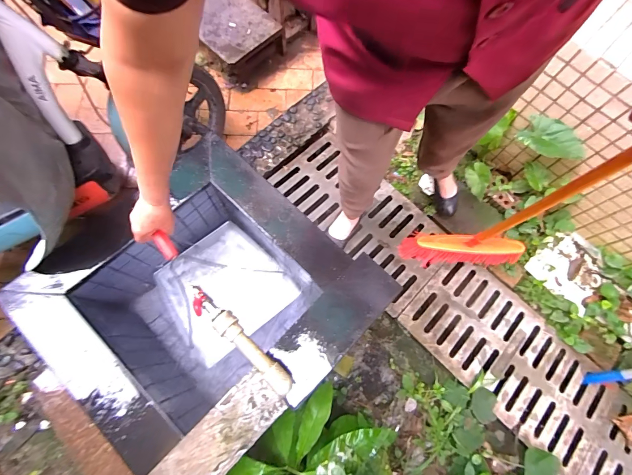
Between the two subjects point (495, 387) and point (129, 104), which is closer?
point (129, 104)

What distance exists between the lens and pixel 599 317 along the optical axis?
1088mm

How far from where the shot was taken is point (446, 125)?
0.659m

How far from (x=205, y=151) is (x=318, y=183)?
46.7 cm

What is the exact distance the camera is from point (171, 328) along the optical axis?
3.315 feet

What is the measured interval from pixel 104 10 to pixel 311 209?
0.907 meters

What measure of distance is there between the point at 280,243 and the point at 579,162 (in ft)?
3.253

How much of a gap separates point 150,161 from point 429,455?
1.000 m

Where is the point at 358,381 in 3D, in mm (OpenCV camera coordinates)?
(127, 432, 963)

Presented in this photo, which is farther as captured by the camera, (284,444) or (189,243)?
(189,243)

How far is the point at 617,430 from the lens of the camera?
3.196 feet

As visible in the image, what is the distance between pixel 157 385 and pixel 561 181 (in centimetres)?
134.6

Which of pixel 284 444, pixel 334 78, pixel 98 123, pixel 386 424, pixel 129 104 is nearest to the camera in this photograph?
pixel 129 104

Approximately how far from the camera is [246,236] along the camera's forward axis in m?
1.054

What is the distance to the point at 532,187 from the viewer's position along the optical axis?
1114mm

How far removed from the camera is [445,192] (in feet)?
3.750

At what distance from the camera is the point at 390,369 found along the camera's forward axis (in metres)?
0.989

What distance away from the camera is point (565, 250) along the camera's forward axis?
1181 mm

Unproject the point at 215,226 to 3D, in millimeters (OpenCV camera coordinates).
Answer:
(-319, -36, 1012)

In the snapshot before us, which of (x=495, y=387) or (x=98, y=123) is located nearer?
(x=495, y=387)

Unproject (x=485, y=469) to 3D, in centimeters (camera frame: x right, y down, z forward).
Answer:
(46.1, 63.1, 87.1)

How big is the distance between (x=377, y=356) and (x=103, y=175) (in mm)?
988

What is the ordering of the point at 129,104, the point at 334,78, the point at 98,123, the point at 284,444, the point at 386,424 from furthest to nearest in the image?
the point at 98,123
the point at 386,424
the point at 284,444
the point at 334,78
the point at 129,104
